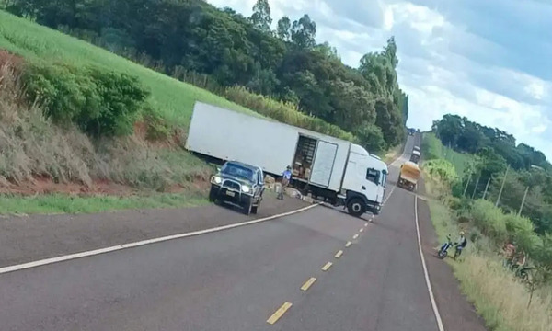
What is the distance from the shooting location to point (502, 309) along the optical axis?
70.2ft

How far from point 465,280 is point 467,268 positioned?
4.39m

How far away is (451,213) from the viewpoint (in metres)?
78.0

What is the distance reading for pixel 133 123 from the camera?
3162 centimetres

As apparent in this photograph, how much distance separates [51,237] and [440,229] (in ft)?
144

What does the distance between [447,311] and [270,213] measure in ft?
47.4

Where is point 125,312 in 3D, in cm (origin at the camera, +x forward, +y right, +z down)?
(1010, -188, 183)

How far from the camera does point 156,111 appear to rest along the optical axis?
3944cm

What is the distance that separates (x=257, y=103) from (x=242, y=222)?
167 ft

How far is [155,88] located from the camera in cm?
5091

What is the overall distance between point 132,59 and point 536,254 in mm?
44775

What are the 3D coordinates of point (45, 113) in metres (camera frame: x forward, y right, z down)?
(24.48, -6.97, -1.57)

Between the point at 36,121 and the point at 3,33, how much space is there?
10190 millimetres

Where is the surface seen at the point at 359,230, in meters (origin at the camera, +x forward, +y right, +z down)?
(37.62, 3.87, 3.01)

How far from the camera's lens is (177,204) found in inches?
1037

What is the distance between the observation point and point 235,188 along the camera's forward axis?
97.9 feet

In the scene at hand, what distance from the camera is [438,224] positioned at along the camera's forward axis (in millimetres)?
58844

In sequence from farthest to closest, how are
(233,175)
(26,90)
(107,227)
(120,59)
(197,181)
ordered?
1. (120,59)
2. (197,181)
3. (233,175)
4. (26,90)
5. (107,227)

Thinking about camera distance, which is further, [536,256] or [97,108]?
[536,256]

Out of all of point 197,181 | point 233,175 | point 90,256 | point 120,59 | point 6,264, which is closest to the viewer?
point 6,264

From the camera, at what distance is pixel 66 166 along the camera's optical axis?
23.3m

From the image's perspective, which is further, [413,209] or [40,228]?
[413,209]
